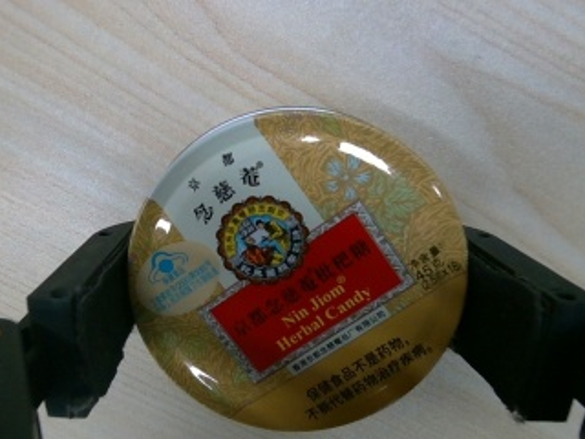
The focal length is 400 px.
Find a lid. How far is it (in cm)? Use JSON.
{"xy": [298, 251], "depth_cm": 7.0}
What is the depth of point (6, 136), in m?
0.101
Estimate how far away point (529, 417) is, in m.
0.063
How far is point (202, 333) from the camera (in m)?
0.074
